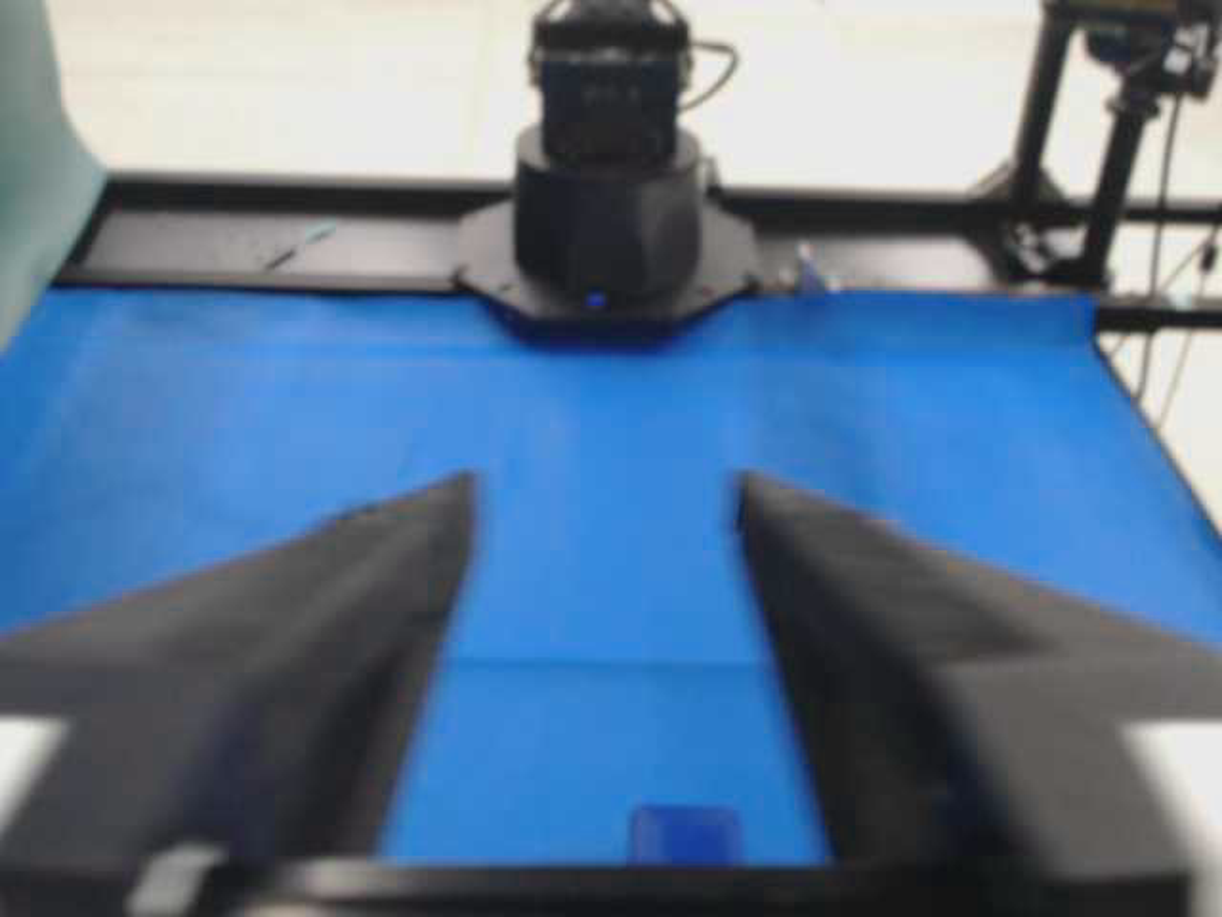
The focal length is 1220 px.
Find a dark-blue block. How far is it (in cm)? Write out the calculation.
Location: (688, 835)
Opposite edges: (631, 834), (739, 834)
Size in pixels = 739 - 631 = 108 px
True size ~ 3.5 cm
Distance = focal length * true size / size in pixels = 1220 * 3.5 / 108 = 39.5 cm
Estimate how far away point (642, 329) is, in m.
0.734
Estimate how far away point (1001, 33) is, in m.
3.250
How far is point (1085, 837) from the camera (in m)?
0.086
